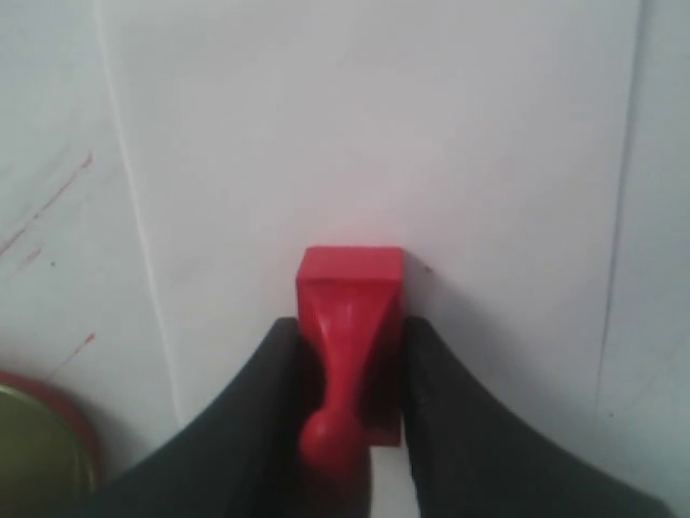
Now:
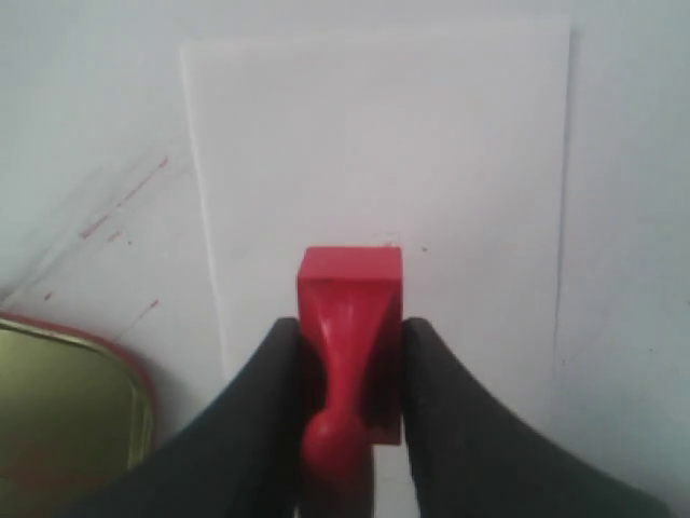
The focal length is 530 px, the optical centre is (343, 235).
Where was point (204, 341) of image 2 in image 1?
[153, 382]
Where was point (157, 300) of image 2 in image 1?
[93, 333]
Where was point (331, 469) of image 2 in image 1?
moved
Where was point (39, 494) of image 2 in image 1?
out of view
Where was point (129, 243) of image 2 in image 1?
[53, 264]
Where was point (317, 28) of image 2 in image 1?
out of view
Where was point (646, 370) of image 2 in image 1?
out of view
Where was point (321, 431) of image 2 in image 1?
moved
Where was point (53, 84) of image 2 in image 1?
out of view
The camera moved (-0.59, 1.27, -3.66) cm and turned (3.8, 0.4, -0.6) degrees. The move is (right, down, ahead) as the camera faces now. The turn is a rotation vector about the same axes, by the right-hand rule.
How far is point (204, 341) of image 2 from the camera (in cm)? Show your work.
Match in image 1: (153, 382)
Lens distortion: small
With the camera's turn undone = (153, 382) rotated by (-3.8, -0.4, 0.6) degrees = (143, 419)
Disparity in y = 419 - 341 = 78 px
Pixels from centre = 419 - 235 = 184 px
Depth = (focal length × move down - pixels from centre × move ahead) / disparity = (530 × 1.27 - 184 × (-3.66)) / 78 = (673.1 - (-673.44)) / 78 = 1346.54 / 78 = 17.3 cm
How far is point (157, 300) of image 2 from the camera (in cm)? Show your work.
Match in image 1: (93, 333)
Lens distortion: small
With the camera's turn undone = (93, 333) rotated by (-3.8, -0.4, 0.6) degrees = (84, 368)
Disparity in x = 84 - 157 = -73 px
Pixels from centre = 84 - 343 = -259 px
Depth = (focal length × move right - pixels from centre × move ahead) / disparity = (530 × (-0.59) - (-259) × (-3.66)) / (-73) = (-312.7 - 947.94) / (-73) = -1260.64 / (-73) = 17.3 cm
